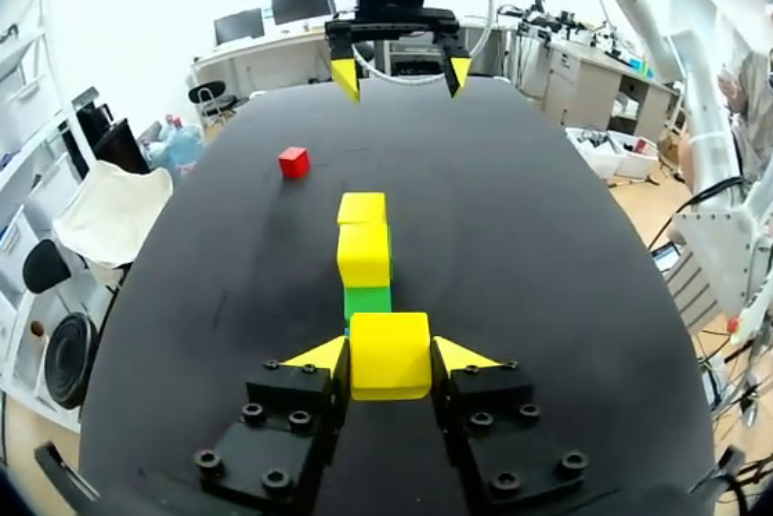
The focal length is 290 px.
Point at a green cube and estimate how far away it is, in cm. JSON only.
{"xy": [374, 300], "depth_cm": 18.3}
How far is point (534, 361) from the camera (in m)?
0.201
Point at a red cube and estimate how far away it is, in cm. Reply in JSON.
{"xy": [295, 162], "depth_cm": 36.6}
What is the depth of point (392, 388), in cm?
9.4
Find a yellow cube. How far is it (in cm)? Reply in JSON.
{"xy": [362, 251], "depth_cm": 17.5}
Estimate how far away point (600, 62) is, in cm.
128.0
